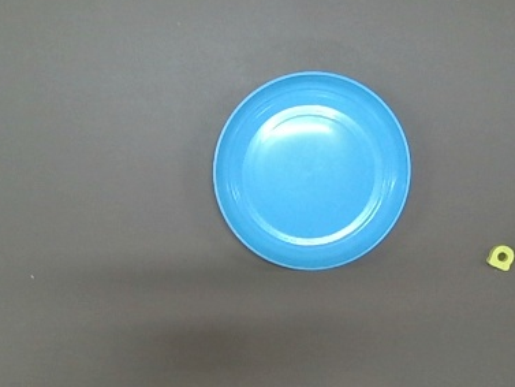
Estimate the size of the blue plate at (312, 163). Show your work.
Actual size ≈ 19.8 cm
Edges: (213, 170), (410, 170)
Size in pixels = 410 - 213 = 197 px
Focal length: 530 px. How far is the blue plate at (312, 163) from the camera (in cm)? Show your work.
Distance from the camera = focal length × actual size / size in pixels = 530 × 19.8 / 197 = 53.3 cm
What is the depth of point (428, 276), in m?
0.571
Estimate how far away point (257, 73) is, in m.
0.540
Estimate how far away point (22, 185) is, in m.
0.545
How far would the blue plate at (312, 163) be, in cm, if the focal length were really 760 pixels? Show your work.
Distance from the camera = focal length × actual size / size in pixels = 760 × 19.8 / 197 = 76.4 cm
